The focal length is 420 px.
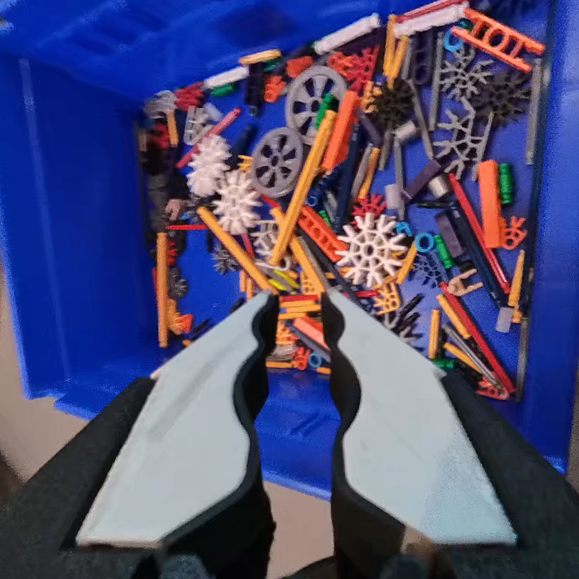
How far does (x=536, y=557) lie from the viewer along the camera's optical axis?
55 mm

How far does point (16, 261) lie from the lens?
10.41 inches

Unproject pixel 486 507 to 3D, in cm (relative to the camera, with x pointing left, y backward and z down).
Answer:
(-3.2, -6.2, 3.5)

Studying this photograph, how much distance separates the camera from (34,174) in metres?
0.274

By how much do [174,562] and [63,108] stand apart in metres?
0.301

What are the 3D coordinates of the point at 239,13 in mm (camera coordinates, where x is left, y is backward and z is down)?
(23, -224, -129)

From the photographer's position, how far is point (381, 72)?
0.749ft

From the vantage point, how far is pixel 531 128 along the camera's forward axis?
0.611 ft

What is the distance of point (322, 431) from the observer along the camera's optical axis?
0.183 meters

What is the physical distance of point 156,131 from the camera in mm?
317

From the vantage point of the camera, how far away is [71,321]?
287mm

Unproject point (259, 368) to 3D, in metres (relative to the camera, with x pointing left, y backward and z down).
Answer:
(0.007, -0.100, 0.020)

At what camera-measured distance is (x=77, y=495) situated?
0.066 metres

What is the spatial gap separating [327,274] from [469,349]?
3.47 inches
